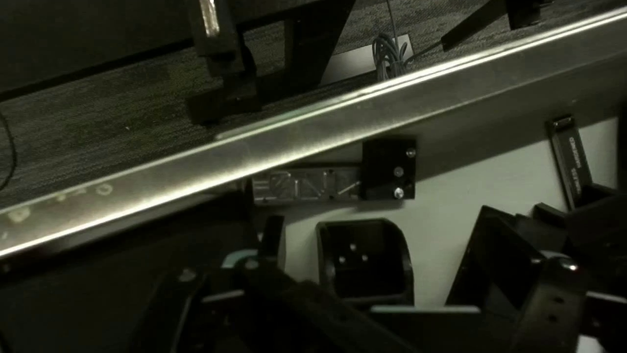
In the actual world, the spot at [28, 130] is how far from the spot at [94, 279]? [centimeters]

From the spot at [28, 130] to the spot at [94, 279] it is 106.4 cm.

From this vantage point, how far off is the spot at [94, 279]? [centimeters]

Relative to the camera, the spot at [94, 279] sits at a depth of 17.8 cm.

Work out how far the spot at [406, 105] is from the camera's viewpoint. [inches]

Looking through the camera, the spot at [406, 105] is about 5.8 in away.

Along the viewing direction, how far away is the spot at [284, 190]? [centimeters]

In this image, the depth of the spot at [284, 190] is roughly 20.0 cm.

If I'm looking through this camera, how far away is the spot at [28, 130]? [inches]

The spot at [28, 130] appears at a camera distance of 38.6 in.

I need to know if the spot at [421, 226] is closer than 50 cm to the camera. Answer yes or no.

Yes.

